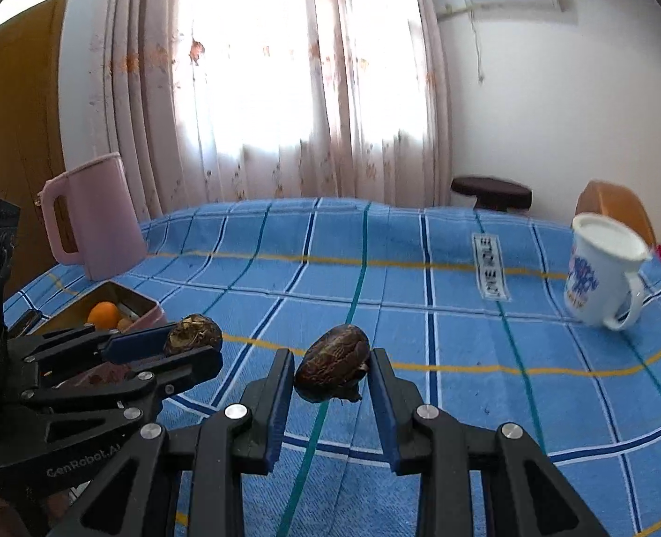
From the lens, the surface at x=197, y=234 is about forty-five centimetres away.
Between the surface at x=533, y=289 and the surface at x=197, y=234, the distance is fifty centimetres.
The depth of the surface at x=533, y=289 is twenty-seven centimetres.
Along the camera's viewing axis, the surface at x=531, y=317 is twenty-four centimetres out.
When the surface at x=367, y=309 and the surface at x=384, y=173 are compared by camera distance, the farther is the surface at x=384, y=173.
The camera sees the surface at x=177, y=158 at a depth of ninety-four centimetres.
